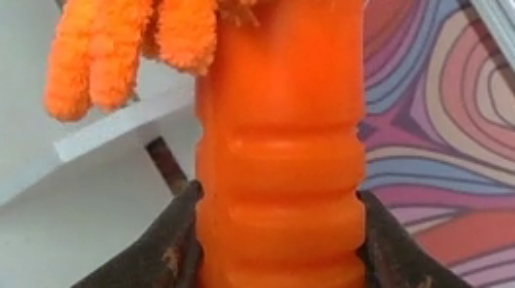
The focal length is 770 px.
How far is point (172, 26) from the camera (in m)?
0.096
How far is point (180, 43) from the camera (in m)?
0.097
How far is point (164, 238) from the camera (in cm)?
11.0
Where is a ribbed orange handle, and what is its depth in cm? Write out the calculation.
Location: (281, 100)
Endpoints: (203, 272), (363, 272)
Size in the image = 363 - 203 = 160 px
Physical size: about 2.2 cm
Depth = focal length * physical size / size in the image = 770 * 2.2 / 160 = 10.6 cm
